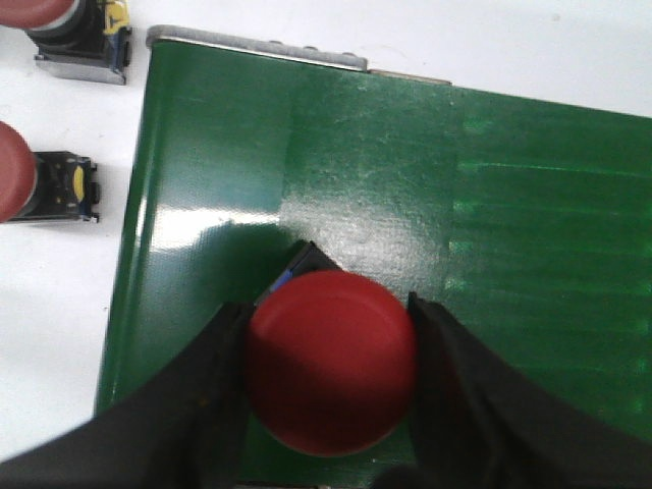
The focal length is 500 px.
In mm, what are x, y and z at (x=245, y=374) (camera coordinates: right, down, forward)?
(-18, 34, 112)

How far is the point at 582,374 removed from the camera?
0.186 metres

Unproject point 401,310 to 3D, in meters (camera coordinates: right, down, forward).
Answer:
(0.017, 0.021, 0.116)

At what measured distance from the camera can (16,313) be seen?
0.760ft

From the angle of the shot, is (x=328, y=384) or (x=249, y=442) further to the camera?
(x=249, y=442)

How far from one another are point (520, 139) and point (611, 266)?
5.9 cm

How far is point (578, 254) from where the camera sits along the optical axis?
189mm

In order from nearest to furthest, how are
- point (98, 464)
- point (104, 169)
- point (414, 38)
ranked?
point (98, 464) → point (104, 169) → point (414, 38)

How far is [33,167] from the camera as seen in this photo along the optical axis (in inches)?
6.66

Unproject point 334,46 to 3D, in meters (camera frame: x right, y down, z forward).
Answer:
(0.004, -0.090, 0.256)

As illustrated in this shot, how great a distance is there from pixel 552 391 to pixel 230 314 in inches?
5.25

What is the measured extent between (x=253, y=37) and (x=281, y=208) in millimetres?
116

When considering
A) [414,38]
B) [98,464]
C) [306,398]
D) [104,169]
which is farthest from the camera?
[414,38]

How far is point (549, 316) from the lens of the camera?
0.612ft

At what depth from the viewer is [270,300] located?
0.377ft

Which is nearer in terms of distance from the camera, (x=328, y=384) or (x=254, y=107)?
(x=328, y=384)

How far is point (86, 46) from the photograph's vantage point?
0.685 ft

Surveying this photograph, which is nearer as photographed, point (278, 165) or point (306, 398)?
point (306, 398)

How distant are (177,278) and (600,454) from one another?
0.141m

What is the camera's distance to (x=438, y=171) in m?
0.186

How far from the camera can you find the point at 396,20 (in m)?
0.260

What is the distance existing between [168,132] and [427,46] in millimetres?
149

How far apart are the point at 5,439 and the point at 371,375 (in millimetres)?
207
